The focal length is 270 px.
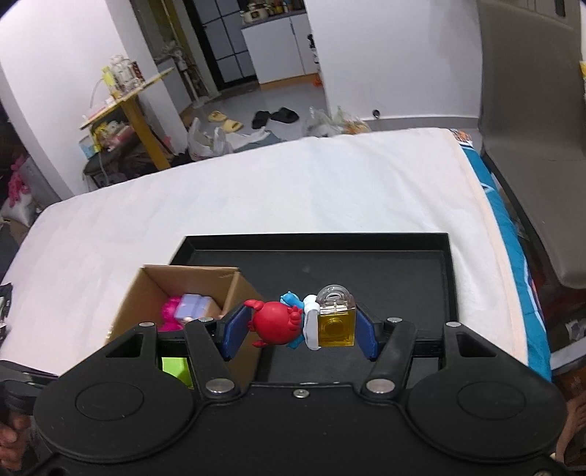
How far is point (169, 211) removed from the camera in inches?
21.99

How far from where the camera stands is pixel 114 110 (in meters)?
1.309

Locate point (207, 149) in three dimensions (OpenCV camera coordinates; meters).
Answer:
(-0.536, -0.519, 1.419)

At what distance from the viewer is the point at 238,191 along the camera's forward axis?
53.3 cm

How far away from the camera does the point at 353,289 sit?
0.324m

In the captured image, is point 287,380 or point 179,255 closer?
point 287,380

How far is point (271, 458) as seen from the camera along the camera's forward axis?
0.036 meters

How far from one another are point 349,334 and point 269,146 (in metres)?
0.579

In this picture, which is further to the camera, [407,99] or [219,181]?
[407,99]

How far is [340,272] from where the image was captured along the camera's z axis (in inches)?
13.55

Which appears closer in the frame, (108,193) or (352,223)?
(352,223)

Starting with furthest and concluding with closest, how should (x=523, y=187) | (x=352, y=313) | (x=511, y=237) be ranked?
(x=523, y=187), (x=511, y=237), (x=352, y=313)

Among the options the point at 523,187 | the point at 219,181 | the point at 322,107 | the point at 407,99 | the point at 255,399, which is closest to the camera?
the point at 255,399

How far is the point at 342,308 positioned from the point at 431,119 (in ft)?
5.036

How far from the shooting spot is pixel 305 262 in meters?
0.370

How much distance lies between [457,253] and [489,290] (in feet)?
0.223

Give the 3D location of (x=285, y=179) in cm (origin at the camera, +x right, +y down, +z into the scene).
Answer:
(-3.1, -12.0, 51.9)

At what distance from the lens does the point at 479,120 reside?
47.46 inches

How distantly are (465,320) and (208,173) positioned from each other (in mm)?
600

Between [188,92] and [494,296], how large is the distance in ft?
10.656

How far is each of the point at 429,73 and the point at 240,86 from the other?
88.77 inches

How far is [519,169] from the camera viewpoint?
0.427m

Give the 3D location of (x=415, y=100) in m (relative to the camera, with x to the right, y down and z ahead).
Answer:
(0.618, -0.769, 1.247)
